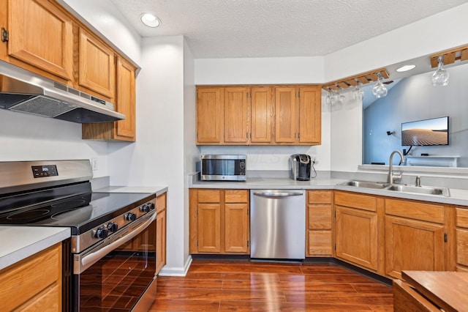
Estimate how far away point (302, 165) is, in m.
2.895
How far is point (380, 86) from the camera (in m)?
2.367
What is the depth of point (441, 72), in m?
1.980
